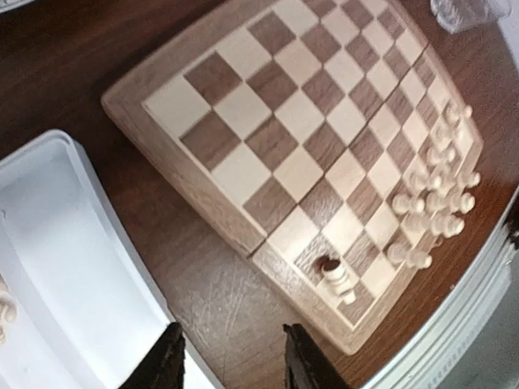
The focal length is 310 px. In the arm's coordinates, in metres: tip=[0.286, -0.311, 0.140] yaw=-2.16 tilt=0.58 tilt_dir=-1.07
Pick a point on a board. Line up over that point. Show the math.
Board: at (289, 112)
Going straight down, the gripper lands at: (184, 264)
Offset right in the image: about 0.069 m
Offset up in the image: about 0.109 m
Image right, in the arm's axes = (cos(yaw), sin(yaw)) = (cos(-2.16), sin(-2.16)) = (-0.556, -0.831)
Image up, in the arm's axes = (-sin(yaw), cos(yaw)) = (0.831, -0.556)
Move = offset right * image right + offset up * image up = 0.069 * (-0.556, -0.831) + 0.109 * (0.831, -0.556) = (0.052, -0.118) m
Goal = tip + move = (0.286, -0.311) + (0.052, -0.118) = (0.338, -0.429) m
Length of the move = sqrt(0.052^2 + (-0.118)^2) = 0.129 m
Lined up to begin with (within 0.02 m)? 0.129 >= 0.02, so no
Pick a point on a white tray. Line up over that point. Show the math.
White tray: at (93, 310)
Going straight down, the gripper lands at: (184, 264)
Offset right in the image: about -0.068 m
Offset up in the image: about -0.035 m
Image right, in the arm's axes = (cos(yaw), sin(yaw)) = (cos(-2.16), sin(-2.16)) = (-0.556, -0.831)
Image up, in the arm's axes = (-sin(yaw), cos(yaw)) = (0.831, -0.556)
Move = offset right * image right + offset up * image up = -0.068 * (-0.556, -0.831) + (-0.035) * (0.831, -0.556) = (0.009, 0.076) m
Goal = tip + move = (0.286, -0.311) + (0.009, 0.076) = (0.295, -0.235) m
Length of the move = sqrt(0.009^2 + 0.076^2) = 0.077 m
Lined up to begin with (within 0.02 m)? 0.077 >= 0.02, so no
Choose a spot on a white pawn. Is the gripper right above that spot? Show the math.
White pawn: at (403, 204)
Going straight down, the gripper lands at: (184, 264)
Offset right in the image: about 0.179 m
Offset up in the image: about 0.042 m
Image right, in the arm's axes = (cos(yaw), sin(yaw)) = (cos(-2.16), sin(-2.16)) = (-0.556, -0.831)
Image up, in the arm's axes = (-sin(yaw), cos(yaw)) = (0.831, -0.556)
Move = offset right * image right + offset up * image up = 0.179 * (-0.556, -0.831) + 0.042 * (0.831, -0.556) = (-0.065, -0.172) m
Goal = tip + move = (0.286, -0.311) + (-0.065, -0.172) = (0.221, -0.483) m
Length of the move = sqrt((-0.065)^2 + (-0.172)^2) = 0.184 m
Lined up (within 0.02 m)? 0.184 >= 0.02, so no
